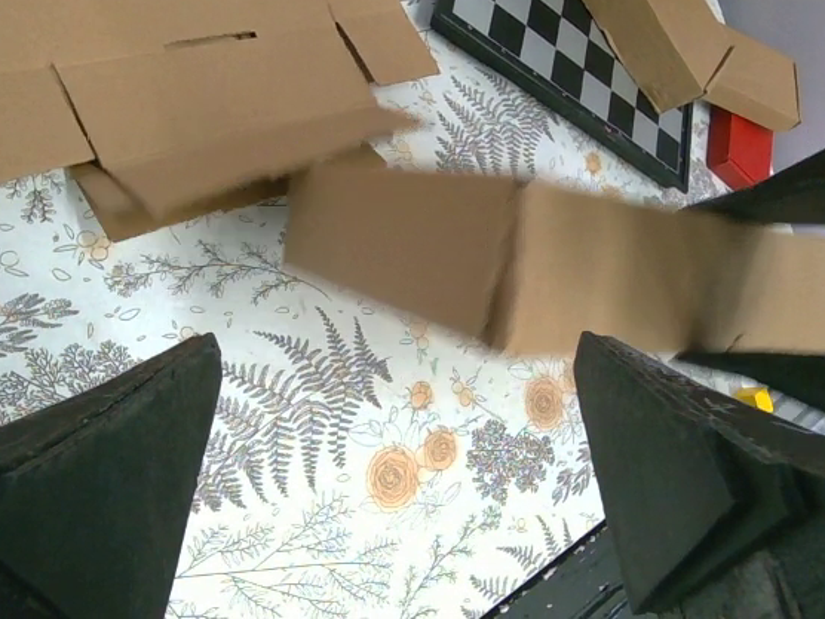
the box seen at column 524, row 263 horizontal offset from tool tip (inches; count right as positive): 1.6
the checkered board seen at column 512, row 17 horizontal side vs hand: right
the checkered board forward offset from fingertips along the gripper's axis (inches): 16.3
the box seen at column 524, row 263 offset from the fingertips along pointing direction (inches): 2.0
